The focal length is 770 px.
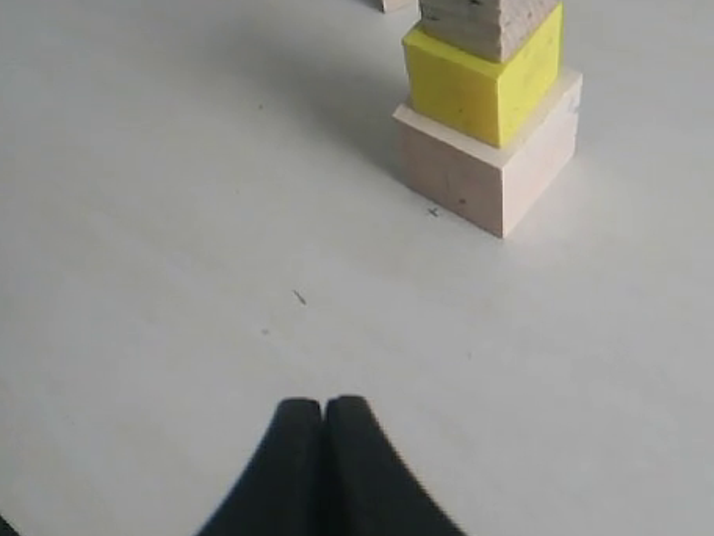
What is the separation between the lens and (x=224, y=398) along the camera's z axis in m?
0.483

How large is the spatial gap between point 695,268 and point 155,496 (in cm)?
34.7

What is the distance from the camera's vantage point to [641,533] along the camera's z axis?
1.342 ft

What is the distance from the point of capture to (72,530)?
0.461 meters

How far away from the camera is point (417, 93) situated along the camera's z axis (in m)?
0.445

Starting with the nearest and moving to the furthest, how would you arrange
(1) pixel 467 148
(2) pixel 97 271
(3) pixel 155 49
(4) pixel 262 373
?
(1) pixel 467 148, (4) pixel 262 373, (2) pixel 97 271, (3) pixel 155 49

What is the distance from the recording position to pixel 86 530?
1.506 feet

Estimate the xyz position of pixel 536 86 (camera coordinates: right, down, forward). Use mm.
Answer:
(100, -101, 436)

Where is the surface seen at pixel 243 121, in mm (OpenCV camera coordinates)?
(-87, -112, 585)

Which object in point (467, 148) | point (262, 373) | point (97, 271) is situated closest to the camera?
point (467, 148)

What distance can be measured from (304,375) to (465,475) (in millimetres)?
113

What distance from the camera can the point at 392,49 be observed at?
59.3 centimetres

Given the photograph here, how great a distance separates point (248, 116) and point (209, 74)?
60 mm

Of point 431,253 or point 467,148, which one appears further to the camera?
point 431,253

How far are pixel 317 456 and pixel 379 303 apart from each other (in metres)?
0.398

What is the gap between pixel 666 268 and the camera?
18.61 inches

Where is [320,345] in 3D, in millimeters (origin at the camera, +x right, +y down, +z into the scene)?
(-23, 49, 488)

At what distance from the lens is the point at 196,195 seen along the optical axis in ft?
1.838

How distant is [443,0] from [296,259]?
20.6cm

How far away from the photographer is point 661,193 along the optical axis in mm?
496

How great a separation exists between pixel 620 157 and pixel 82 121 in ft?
1.348

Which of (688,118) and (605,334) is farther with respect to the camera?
(688,118)
